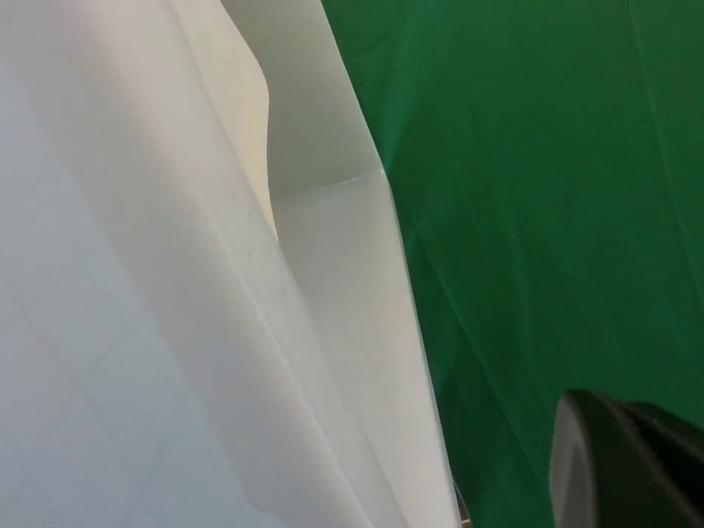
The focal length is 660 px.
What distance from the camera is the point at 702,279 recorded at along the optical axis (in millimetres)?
680

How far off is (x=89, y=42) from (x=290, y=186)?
50.8 cm

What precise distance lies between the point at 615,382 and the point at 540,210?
0.757 feet

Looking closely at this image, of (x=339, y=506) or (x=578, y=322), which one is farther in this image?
(x=578, y=322)

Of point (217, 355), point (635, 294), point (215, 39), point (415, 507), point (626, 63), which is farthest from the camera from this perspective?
point (635, 294)

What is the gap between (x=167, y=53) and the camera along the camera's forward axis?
0.108 meters

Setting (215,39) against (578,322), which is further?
(578,322)

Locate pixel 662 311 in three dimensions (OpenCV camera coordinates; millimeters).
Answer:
(329, 50, 696)

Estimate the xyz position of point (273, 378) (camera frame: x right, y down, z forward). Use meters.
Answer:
(-0.014, 0.021, 0.119)

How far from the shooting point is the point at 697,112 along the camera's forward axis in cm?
60.9

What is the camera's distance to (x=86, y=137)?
98 mm

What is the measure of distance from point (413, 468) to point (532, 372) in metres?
0.477

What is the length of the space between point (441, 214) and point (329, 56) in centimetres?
19.2

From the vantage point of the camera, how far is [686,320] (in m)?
0.700

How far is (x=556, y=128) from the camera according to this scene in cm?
61.7

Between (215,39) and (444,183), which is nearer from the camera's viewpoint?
(215,39)

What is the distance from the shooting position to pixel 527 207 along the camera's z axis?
0.651 m

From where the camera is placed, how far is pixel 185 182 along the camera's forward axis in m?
0.105

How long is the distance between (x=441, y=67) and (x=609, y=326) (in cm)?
33.1

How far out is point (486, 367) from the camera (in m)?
0.730

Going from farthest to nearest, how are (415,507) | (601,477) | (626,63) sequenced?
(626,63), (415,507), (601,477)

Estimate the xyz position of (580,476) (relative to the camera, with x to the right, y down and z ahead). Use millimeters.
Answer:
(34, 31, 97)

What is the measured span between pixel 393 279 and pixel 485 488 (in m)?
0.473
